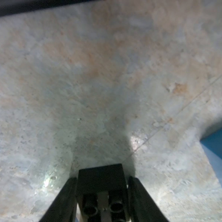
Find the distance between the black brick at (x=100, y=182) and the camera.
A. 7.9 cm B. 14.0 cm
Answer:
A. 7.9 cm
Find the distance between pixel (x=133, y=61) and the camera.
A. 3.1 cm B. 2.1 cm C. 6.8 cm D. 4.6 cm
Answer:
C. 6.8 cm
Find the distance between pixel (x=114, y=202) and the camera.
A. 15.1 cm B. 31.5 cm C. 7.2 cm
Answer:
C. 7.2 cm
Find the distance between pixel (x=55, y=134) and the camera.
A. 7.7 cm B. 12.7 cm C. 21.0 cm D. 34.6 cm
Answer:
A. 7.7 cm
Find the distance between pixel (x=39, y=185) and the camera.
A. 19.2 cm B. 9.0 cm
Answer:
B. 9.0 cm
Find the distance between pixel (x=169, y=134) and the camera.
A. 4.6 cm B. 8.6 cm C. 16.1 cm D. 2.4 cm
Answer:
B. 8.6 cm
